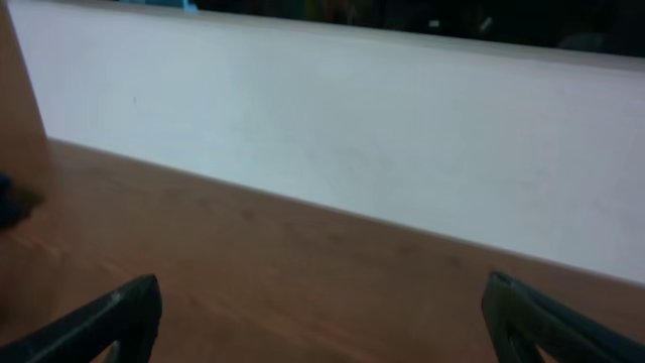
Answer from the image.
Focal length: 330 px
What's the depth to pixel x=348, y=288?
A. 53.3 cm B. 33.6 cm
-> A
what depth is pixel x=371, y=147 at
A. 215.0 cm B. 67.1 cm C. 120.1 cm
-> B
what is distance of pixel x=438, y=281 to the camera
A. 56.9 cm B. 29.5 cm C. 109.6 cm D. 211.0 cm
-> A
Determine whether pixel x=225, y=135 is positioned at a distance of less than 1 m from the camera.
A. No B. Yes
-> B
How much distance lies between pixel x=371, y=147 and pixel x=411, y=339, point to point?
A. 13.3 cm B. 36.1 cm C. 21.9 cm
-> B
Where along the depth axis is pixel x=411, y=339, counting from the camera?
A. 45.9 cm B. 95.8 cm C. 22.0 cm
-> A
